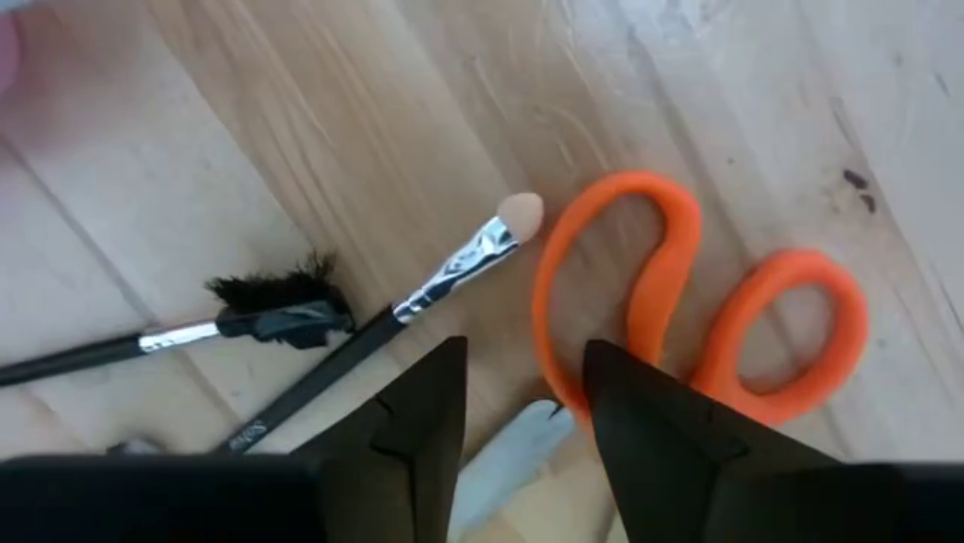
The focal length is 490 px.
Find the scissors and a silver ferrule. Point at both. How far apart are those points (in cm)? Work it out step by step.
Scissors: at (794, 269), depth ~ 9.7 cm
Silver ferrule: at (493, 243), depth ~ 10.2 cm
Offset across the image ~ 6.0 cm
Depth offset = 10.2 - 9.7 = 0.5 cm
Total distance = sqrt(offset across the image**2 + depth offset**2) = sqrt(6.0**2 + 0.5**2) = 6.0 cm
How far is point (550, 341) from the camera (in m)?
0.108
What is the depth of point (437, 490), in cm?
7.4
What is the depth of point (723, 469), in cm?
5.6
